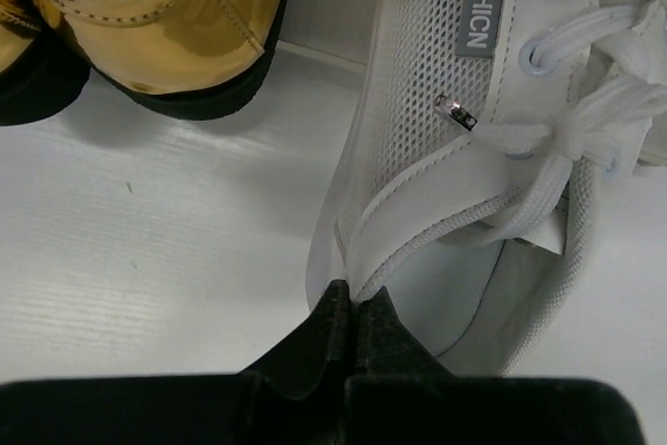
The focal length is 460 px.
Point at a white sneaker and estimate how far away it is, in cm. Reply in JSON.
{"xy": [557, 47], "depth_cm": 11.8}
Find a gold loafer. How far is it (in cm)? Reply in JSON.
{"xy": [180, 29], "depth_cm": 11.6}
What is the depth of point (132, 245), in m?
0.255
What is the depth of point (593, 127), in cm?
11.6
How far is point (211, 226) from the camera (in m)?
0.263
